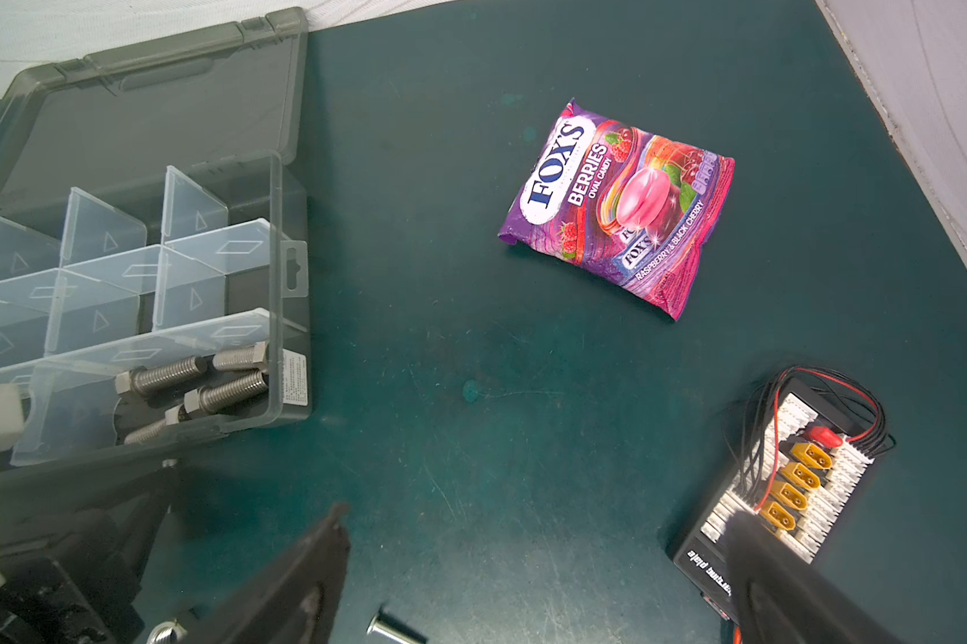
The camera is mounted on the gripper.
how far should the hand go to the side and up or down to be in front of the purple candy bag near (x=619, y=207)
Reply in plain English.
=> Just 0.066 m right and 0.026 m up.
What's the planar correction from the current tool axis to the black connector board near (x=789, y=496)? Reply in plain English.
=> Go 0.156 m right and 0.110 m down.
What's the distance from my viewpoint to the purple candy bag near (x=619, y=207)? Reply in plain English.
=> About 0.289 m from the camera.
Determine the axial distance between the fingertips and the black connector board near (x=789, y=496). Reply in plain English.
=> It's 0.101 m.
